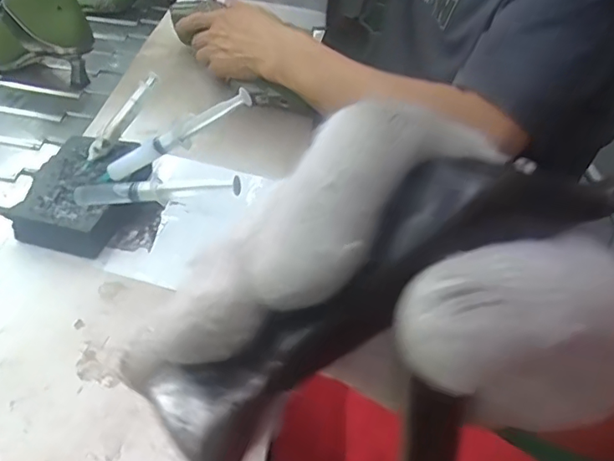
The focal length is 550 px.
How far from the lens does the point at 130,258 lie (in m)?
0.462

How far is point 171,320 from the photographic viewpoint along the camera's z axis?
423mm

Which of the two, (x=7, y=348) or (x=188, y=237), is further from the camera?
(x=188, y=237)

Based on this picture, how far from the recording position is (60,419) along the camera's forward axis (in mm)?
353

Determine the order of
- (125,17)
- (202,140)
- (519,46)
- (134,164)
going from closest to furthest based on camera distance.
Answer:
(134,164) → (519,46) → (202,140) → (125,17)

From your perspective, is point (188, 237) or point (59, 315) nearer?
point (59, 315)

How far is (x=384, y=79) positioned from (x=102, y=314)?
35.7cm

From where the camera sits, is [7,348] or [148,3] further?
[148,3]

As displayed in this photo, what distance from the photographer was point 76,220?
44.5 cm

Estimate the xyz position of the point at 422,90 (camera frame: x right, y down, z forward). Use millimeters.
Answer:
(113, -140, 556)

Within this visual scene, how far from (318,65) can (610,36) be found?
0.874 ft

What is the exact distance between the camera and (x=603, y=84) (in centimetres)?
60.5

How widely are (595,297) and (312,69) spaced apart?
49.1 cm

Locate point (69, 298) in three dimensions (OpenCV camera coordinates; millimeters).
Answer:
(-190, 55, 420)

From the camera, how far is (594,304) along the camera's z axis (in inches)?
4.79

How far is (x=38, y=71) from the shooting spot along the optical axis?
0.773 m

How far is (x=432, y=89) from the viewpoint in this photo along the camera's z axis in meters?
0.550

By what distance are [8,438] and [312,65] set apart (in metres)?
0.436

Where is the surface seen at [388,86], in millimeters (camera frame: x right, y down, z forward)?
(82, -148, 568)

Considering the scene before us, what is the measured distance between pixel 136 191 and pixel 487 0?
1.307ft

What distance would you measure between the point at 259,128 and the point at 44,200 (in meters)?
0.295

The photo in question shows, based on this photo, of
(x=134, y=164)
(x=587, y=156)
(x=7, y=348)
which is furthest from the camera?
(x=587, y=156)

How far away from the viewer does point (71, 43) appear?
70.5 centimetres
